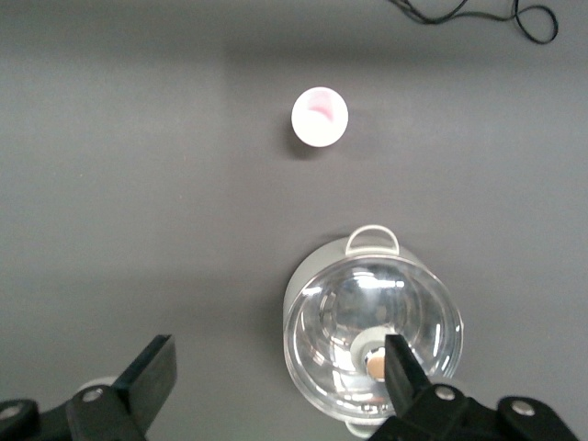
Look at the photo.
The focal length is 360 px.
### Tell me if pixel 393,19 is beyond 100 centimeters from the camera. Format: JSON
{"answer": false}

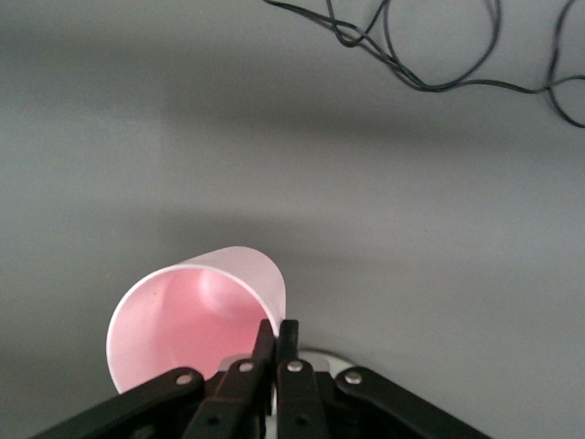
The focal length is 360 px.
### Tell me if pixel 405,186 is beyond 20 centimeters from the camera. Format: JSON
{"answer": true}

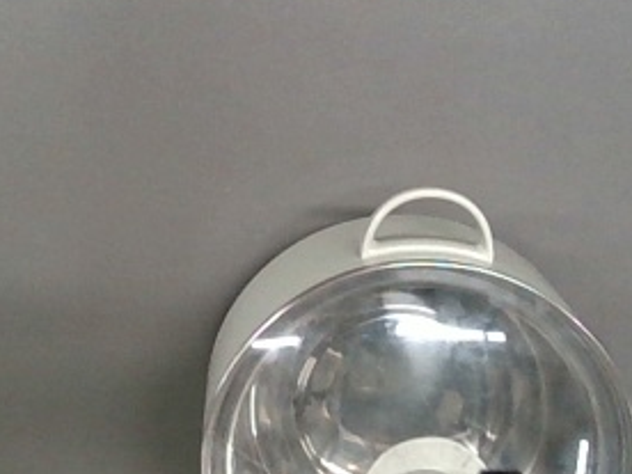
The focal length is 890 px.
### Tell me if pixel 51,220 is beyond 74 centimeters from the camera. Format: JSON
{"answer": false}

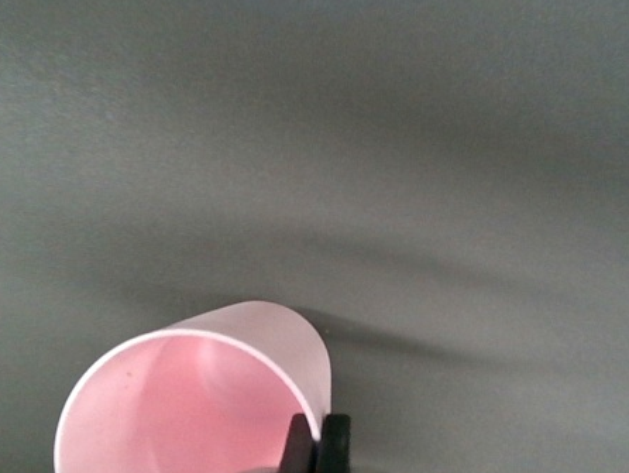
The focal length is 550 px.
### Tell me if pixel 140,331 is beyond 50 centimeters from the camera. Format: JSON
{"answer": false}

